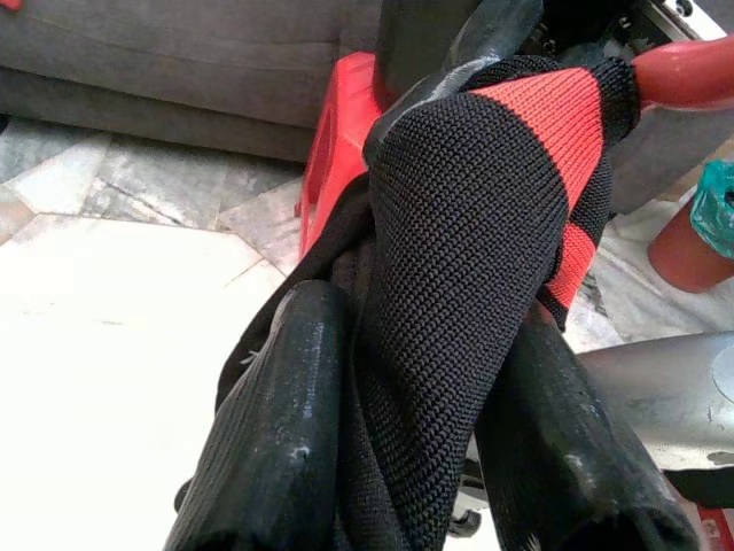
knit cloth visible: Yes
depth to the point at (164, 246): 94.6 centimetres
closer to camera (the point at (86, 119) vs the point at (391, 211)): The point at (391, 211)
